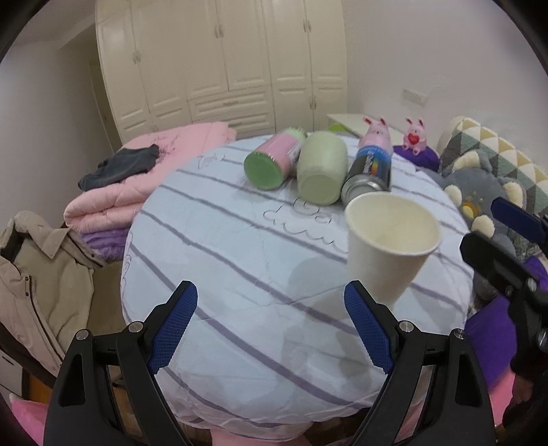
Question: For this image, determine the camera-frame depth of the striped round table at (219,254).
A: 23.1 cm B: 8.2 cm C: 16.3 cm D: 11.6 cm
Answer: A

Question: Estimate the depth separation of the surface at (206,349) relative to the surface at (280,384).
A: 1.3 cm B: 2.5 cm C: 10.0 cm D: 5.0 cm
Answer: B

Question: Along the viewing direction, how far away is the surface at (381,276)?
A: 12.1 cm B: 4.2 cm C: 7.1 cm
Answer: A

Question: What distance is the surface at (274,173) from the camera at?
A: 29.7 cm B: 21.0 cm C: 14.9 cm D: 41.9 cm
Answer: A

